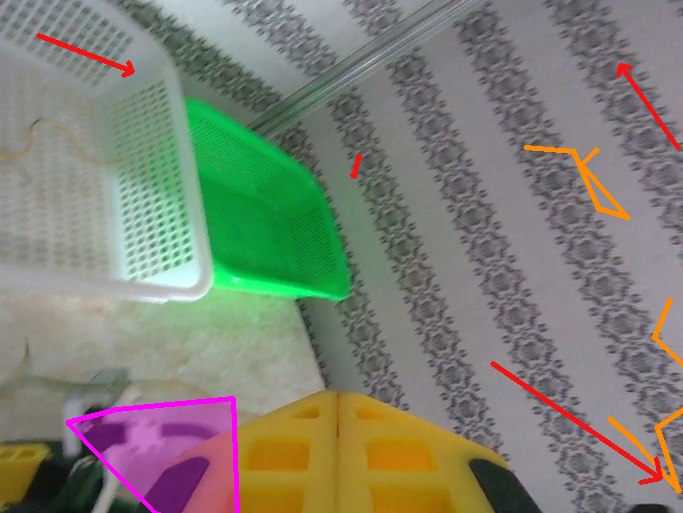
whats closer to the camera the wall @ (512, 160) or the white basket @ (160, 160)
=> The white basket
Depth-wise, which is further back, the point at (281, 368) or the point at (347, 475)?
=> The point at (281, 368)
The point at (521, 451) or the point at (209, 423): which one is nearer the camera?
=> The point at (209, 423)
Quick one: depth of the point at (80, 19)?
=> 45.7 centimetres
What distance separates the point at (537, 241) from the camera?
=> 67.1 centimetres
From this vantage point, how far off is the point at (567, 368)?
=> 64.8 centimetres
